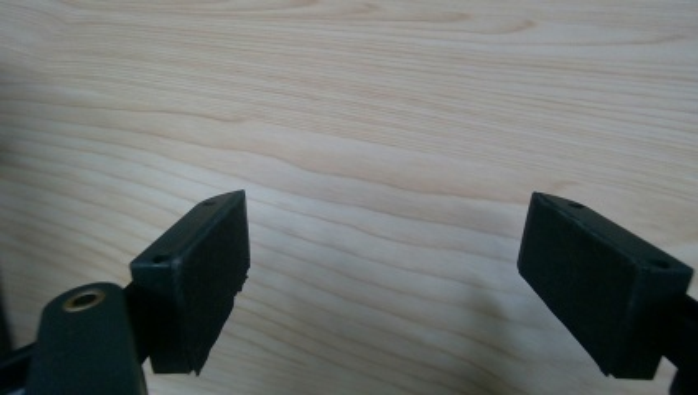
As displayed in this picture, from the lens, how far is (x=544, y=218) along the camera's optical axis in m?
0.09

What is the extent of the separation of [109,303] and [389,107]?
0.13 metres

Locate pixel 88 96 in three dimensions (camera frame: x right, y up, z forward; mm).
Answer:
(-129, 50, 176)

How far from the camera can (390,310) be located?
0.369 ft

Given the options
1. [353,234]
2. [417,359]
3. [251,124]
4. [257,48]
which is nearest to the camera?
[417,359]

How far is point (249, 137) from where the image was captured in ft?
0.51

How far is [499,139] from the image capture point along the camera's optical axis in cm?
14.4

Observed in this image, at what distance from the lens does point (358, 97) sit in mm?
161

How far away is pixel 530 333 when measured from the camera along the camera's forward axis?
0.349 feet

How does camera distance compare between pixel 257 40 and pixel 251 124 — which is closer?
pixel 251 124

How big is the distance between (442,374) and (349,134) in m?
0.10

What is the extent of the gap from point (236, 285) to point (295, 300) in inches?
1.27

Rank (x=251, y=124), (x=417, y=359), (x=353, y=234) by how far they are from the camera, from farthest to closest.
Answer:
(x=251, y=124)
(x=353, y=234)
(x=417, y=359)

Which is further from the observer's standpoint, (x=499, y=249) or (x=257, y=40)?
(x=257, y=40)

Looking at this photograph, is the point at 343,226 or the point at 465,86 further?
the point at 465,86

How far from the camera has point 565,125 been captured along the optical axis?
0.475ft

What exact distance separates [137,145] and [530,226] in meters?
0.16

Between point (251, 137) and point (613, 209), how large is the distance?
5.55 inches

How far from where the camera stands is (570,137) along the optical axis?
0.14m

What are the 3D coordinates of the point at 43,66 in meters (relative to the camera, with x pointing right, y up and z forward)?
(-0.164, 0.070, 0.191)

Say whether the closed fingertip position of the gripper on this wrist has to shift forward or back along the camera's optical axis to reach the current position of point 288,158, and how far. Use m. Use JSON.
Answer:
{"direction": "forward", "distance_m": 0.034}

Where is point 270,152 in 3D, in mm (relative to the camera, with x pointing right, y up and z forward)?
(-32, 19, 149)

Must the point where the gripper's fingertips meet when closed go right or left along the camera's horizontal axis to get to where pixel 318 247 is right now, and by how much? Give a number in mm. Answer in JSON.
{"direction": "left", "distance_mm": 19}

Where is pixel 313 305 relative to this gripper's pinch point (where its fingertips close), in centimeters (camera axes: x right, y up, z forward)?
(-2.0, -2.8, 0.3)

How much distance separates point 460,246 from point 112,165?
0.14 metres

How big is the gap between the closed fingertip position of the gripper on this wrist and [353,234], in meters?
0.02

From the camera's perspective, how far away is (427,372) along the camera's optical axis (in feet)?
0.34
